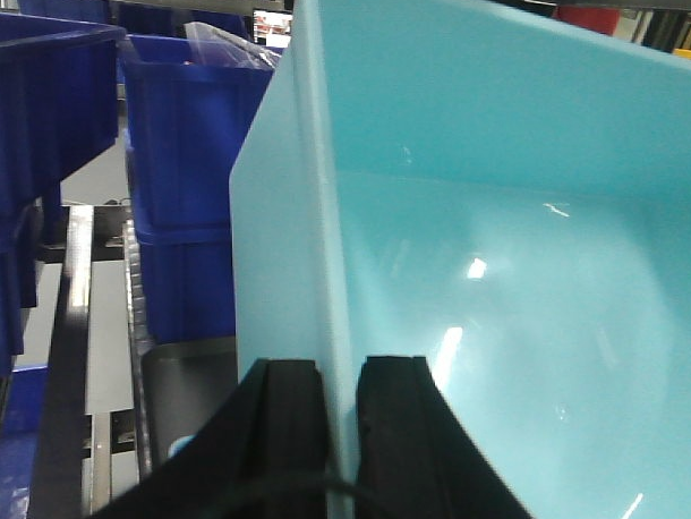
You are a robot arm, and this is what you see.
What's the range from the camera to the spot at pixel (408, 366)? -> Depth: 10.8 cm.
Kindly provide the distance between the spot at pixel (610, 488) and the pale light-blue bin at (491, 246). -> About 11.3 cm, straight-line.
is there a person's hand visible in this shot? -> No, none visible
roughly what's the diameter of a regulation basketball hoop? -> about 18 inches (46 cm)
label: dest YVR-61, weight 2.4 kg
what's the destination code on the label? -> YVR-61
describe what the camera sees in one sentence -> A black gripper is at the rim of an empty-looking light-blue plastic bin, with dark blue bins and metal rails off to the left.
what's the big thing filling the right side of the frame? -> a light-blue plastic bin
